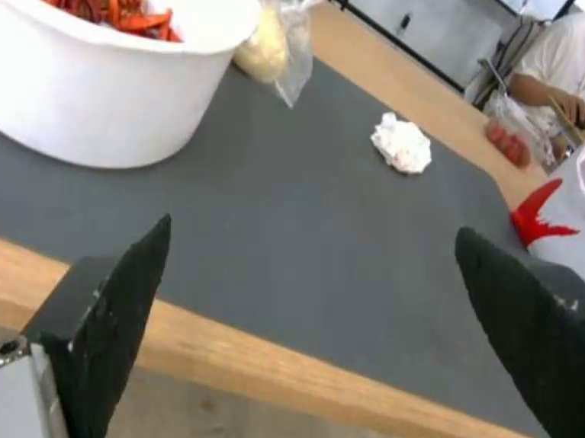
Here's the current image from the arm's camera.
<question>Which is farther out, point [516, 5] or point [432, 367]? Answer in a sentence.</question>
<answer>I think point [516, 5].</answer>
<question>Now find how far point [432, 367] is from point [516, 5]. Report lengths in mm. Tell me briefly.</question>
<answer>Roughly 3639mm in a straight line.</answer>
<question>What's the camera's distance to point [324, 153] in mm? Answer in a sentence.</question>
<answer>I'd estimate 425mm.</answer>
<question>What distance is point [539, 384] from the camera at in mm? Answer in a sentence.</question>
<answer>It's about 91mm away.</answer>
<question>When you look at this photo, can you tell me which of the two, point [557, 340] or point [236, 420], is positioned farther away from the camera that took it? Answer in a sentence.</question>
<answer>I think point [236, 420].</answer>
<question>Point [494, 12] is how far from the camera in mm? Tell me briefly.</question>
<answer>3304mm.</answer>
